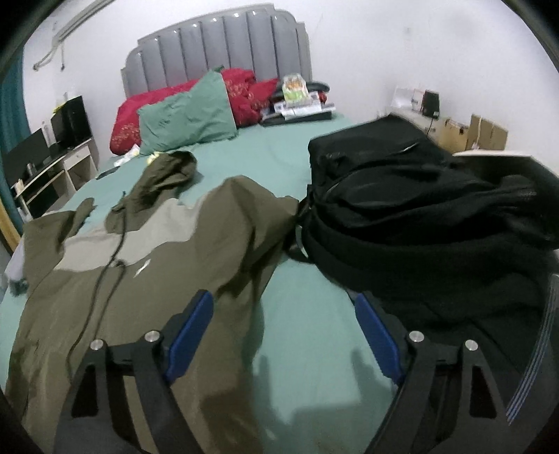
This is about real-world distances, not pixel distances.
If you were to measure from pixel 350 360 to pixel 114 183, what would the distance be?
41.08 inches

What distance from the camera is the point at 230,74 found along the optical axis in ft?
3.15

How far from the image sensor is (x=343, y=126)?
2.772 ft

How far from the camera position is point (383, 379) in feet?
0.54

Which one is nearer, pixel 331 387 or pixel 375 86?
pixel 331 387

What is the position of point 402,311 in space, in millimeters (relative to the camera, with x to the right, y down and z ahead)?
(120, 77, 175)

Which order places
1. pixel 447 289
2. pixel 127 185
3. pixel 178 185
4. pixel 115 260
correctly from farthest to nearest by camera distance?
pixel 127 185 > pixel 178 185 > pixel 115 260 > pixel 447 289

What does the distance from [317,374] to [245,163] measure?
57.6cm

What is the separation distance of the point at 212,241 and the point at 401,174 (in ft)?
0.88

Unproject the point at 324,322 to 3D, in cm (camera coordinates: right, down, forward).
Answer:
(5.3, 10.9, 23.8)

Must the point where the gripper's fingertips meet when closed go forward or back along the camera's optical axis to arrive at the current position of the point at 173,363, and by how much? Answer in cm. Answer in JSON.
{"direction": "back", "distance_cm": 7.2}

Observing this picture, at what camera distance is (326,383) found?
0.18 m

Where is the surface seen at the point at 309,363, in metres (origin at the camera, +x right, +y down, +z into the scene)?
(0.032, 0.145, 0.205)

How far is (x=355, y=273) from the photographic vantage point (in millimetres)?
232

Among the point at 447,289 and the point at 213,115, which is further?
the point at 213,115

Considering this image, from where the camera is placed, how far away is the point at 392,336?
0.07 metres

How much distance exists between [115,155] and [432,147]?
5.776 feet

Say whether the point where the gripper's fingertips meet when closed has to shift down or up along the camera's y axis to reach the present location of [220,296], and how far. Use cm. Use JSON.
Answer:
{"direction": "down", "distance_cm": 2.9}

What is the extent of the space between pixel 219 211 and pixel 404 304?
22.7 centimetres

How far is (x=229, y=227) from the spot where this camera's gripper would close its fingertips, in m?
0.13

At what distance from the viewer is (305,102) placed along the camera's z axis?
0.96 m

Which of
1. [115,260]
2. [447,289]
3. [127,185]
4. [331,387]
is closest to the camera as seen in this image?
[447,289]

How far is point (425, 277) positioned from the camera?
0.526ft

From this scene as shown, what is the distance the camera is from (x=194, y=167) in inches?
21.04

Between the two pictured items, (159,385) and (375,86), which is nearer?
(159,385)

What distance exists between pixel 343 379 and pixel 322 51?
1935mm

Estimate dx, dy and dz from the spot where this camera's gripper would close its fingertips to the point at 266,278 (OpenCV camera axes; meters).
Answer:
(-0.021, 0.028, 0.169)
